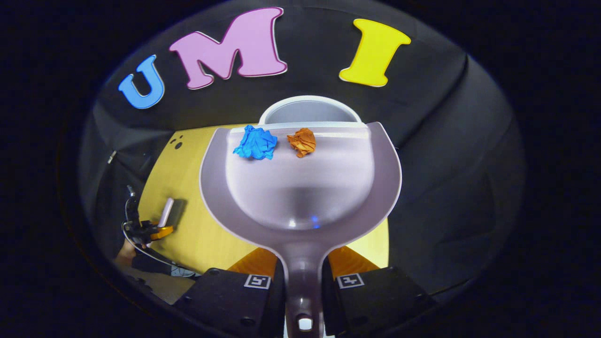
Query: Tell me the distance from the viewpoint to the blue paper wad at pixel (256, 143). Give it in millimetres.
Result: Roughly 170 millimeters.
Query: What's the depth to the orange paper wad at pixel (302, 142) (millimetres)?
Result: Roughly 165 millimeters.
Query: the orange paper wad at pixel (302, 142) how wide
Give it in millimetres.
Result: Roughly 30 millimeters.
